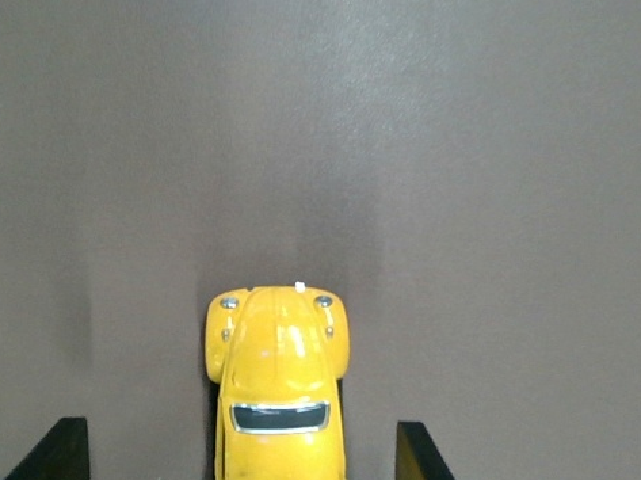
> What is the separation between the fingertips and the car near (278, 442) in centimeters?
1.8 cm.
